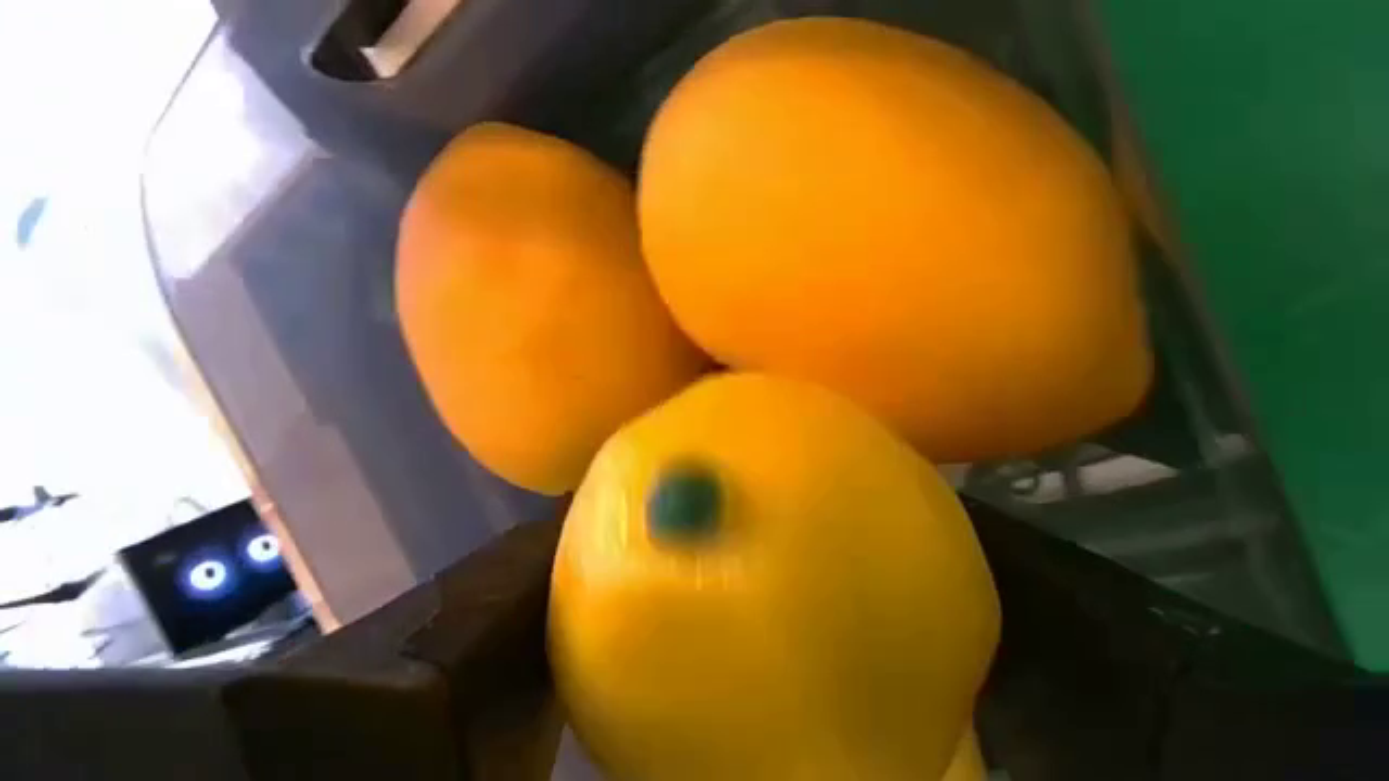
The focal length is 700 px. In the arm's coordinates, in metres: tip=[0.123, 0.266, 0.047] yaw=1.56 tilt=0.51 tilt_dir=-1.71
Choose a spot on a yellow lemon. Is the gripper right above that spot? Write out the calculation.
Yellow lemon: at (771, 578)
Going straight down, the gripper lands at: (765, 519)
Gap right in the image ≈ 0.018 m
Gap up in the image ≈ 0.014 m (measured parallel to the ground, though from here the point appears below the landing spot)
Image right, in the arm's axes = (cos(yaw), sin(yaw)) = (cos(1.56), sin(1.56)) = (0.011, 1.000)
Image up, in the arm's axes = (-sin(yaw), cos(yaw)) = (-1.000, 0.011)
Move = gap right * image right + gap up * image up = 0.018 * (0.011, 1.000) + 0.014 * (-1.000, 0.011) = (-0.014, 0.018) m
Target = tip + move = (0.123, 0.266) + (-0.014, 0.018) = (0.109, 0.284) m
Distance to move = sqrt((-0.014)^2 + 0.018^2) = 0.023 m
Lined up (within 0.02 m)? 0.023 >= 0.02, so no
